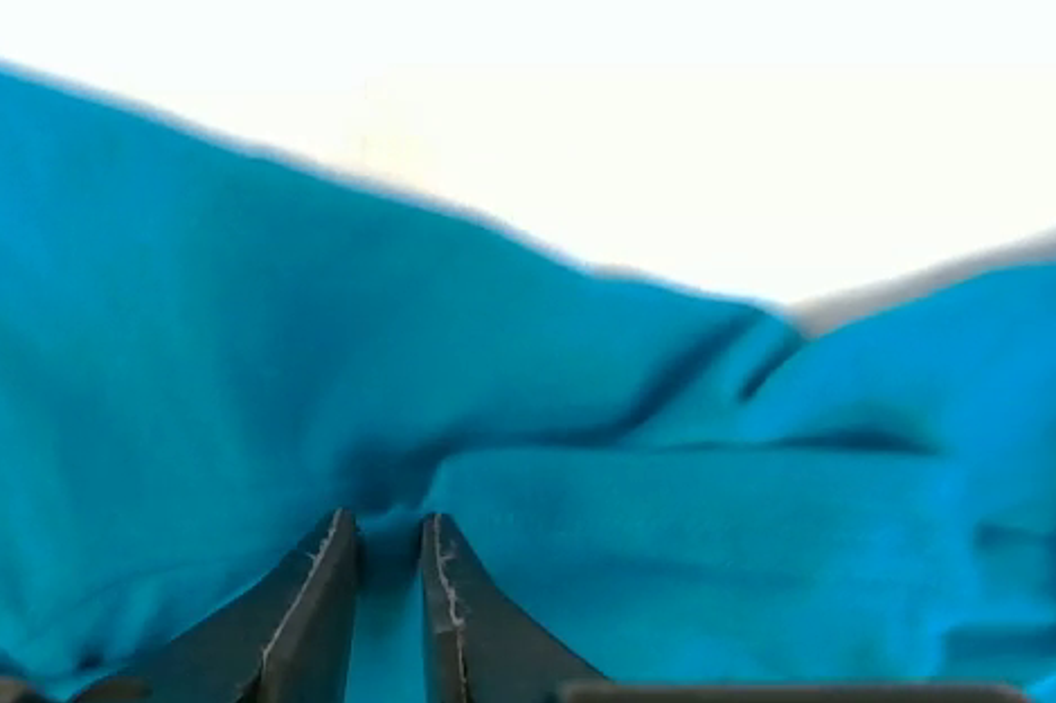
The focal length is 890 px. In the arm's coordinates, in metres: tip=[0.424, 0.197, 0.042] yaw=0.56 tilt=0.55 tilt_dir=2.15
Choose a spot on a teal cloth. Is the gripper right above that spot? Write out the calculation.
Teal cloth: pixel (50, 354)
Spot straight below the gripper: (392, 493)
Error right in the picture ≈ -0.063 m
Error up in the picture ≈ 0.025 m
Picture right, in the arm's axes = (cos(yaw), sin(yaw)) = (cos(0.56), sin(0.56)) = (0.847, 0.531)
Picture up, in the arm's axes = (-sin(yaw), cos(yaw)) = (-0.531, 0.847)
Move = error right × picture right + error up × picture up = -0.063 × (0.847, 0.531) + 0.025 × (-0.531, 0.847) = (-0.067, -0.012) m
New position = tip + move = (0.424, 0.197) + (-0.067, -0.012) = (0.357, 0.185) m
Length of the move = √((-0.067)² + (-0.012)²) = 0.068 m
Lined up (within 0.02 m)? 0.068 ≥ 0.02, so no
